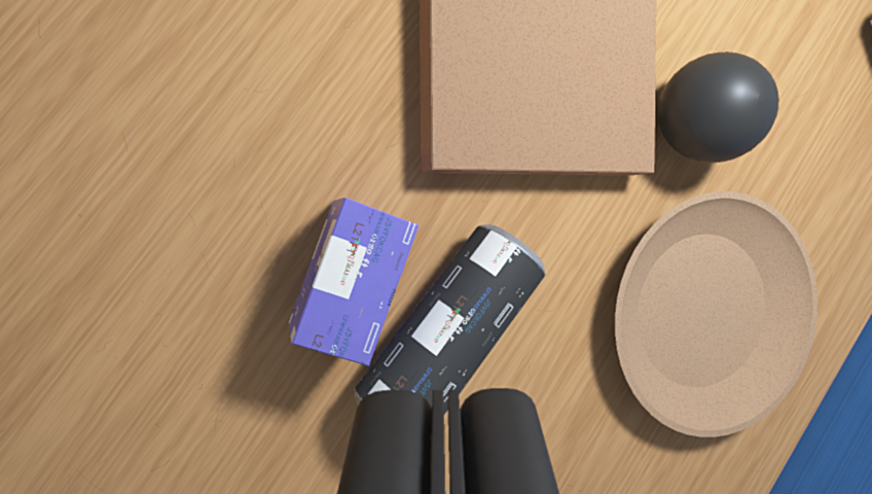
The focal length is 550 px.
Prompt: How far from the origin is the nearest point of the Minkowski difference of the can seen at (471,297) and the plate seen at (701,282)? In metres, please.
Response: 0.062

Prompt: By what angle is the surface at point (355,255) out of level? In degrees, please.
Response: 0

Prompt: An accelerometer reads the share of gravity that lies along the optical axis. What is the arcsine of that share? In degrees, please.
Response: 74

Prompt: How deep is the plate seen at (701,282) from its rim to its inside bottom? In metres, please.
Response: 0.018

